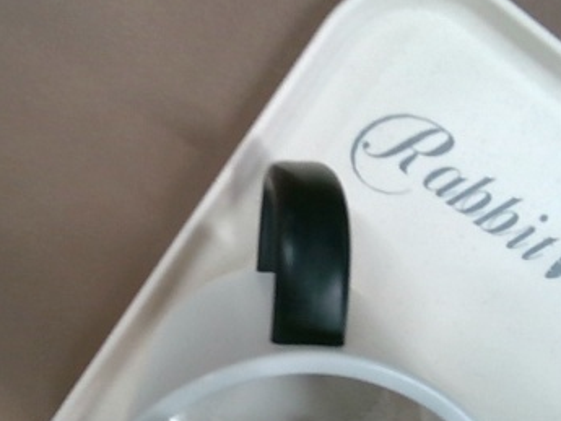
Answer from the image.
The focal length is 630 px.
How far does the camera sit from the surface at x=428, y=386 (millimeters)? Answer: 122 mm
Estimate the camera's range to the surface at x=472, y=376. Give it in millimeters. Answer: 219 mm
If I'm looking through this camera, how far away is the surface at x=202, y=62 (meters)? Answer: 0.195 m
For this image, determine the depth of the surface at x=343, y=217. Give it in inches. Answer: 5.3 in
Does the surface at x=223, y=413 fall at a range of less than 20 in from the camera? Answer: Yes
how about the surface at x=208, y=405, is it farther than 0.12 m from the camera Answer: Yes
